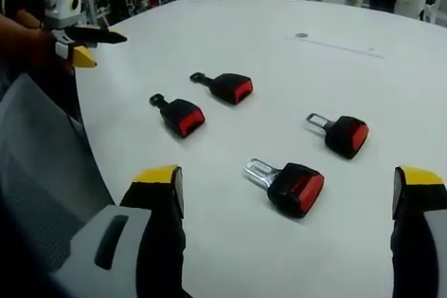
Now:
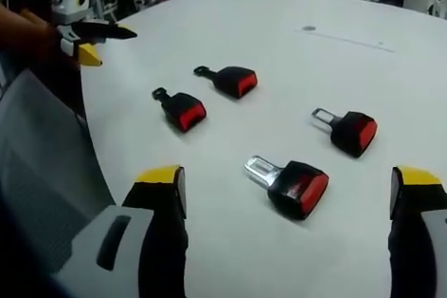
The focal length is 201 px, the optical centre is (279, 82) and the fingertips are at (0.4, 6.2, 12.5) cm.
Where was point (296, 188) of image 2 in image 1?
[295, 188]
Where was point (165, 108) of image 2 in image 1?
[163, 114]
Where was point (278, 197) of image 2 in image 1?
[277, 197]
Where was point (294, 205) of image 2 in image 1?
[292, 204]
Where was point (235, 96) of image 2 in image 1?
[231, 102]
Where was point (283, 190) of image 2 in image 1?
[282, 190]
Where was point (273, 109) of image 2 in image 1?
[268, 114]
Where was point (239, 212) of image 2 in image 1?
[239, 212]
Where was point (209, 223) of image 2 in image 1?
[208, 225]
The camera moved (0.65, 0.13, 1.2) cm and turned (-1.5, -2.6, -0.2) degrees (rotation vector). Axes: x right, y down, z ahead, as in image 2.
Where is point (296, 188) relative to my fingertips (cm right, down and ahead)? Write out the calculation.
Same point in image 1: (295, 188)
Lens distortion: too large to triangulate
Depth ≈ 16.9 cm
Right of the camera ≈ 1.6 cm
Down from the camera ≈ 9.9 cm
From the fingertips = (right, down, depth) - fingertips = (1.6, 9.9, 16.9) - (0.4, 6.2, 12.5) = (1.2, 3.7, 4.4) cm
If I closed now, would that point be between the fingertips? no
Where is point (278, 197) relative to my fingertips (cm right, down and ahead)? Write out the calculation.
Same point in image 1: (277, 197)
Lens distortion: too large to triangulate
Depth ≈ 16.8 cm
Right of the camera ≈ -0.2 cm
Down from the camera ≈ 10.9 cm
From the fingertips = (right, down, depth) - fingertips = (-0.2, 10.9, 16.8) - (0.4, 6.2, 12.5) = (-0.6, 4.7, 4.3) cm
If I closed now, would that point be between the fingertips? no
